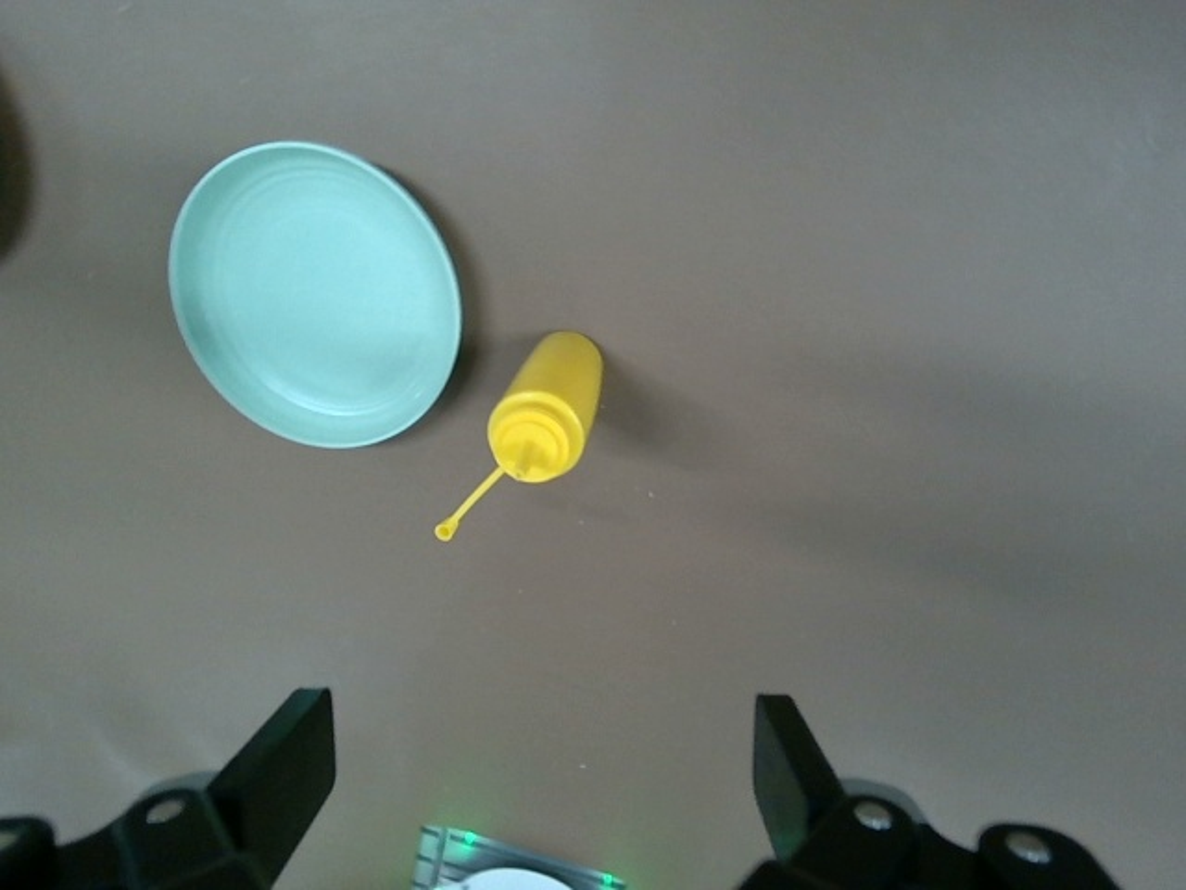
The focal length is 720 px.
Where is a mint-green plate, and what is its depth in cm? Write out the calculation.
Location: (310, 269)
Edges: (315, 145), (315, 444)
Apparent size = 444 - 145 = 299 px
Actual size ≈ 19.7 cm
Distance from the camera = focal length × actual size / apparent size = 720 × 19.7 / 299 = 47.4 cm
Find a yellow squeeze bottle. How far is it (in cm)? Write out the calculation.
Location: (538, 431)
Edges: (487, 426), (572, 467)
Apparent size = √((572 - 487)² + (467 - 426)²) = 94 px
Actual size ≈ 4.6 cm
Distance from the camera = focal length × actual size / apparent size = 720 × 4.6 / 94 = 35.2 cm
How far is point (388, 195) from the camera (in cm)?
44.3
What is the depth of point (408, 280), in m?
0.471
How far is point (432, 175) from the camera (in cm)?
44.9
